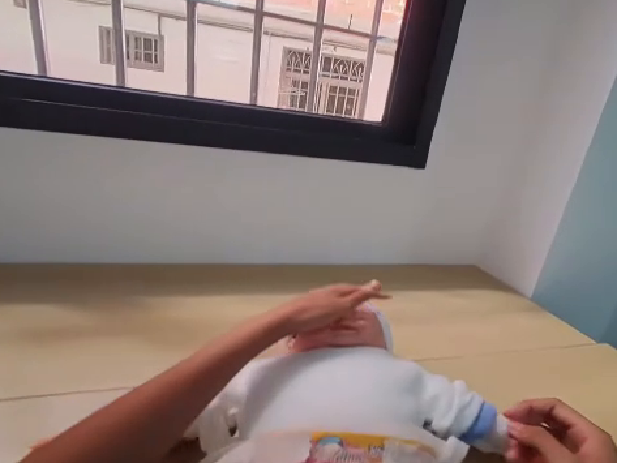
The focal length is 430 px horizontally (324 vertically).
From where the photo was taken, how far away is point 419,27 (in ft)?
2.428

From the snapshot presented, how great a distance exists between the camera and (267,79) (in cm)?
555.5

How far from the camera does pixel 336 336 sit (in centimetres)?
43.0

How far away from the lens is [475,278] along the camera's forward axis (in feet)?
2.819

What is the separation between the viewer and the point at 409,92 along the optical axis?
30.88 inches

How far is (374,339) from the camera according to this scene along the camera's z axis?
1.472ft

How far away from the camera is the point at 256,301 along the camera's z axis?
75.8 centimetres

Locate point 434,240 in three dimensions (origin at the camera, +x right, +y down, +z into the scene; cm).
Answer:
(27.2, 2.4, 88.5)

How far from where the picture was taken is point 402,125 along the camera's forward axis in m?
0.801

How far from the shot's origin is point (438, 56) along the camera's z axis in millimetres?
757
